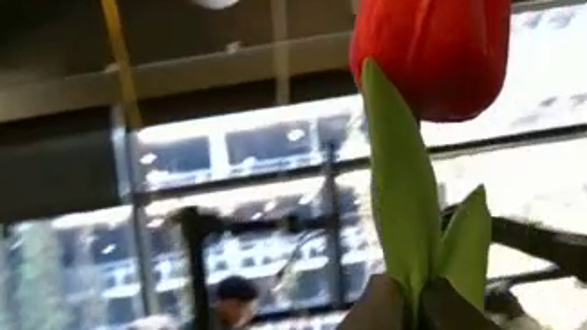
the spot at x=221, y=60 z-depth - 11 ft
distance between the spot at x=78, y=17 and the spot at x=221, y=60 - 3 ft
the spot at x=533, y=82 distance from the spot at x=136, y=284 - 8 ft
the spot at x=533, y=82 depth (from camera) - 10 ft
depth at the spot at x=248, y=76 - 11 ft
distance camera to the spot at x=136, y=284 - 11 ft
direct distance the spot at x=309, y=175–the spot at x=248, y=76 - 2 ft
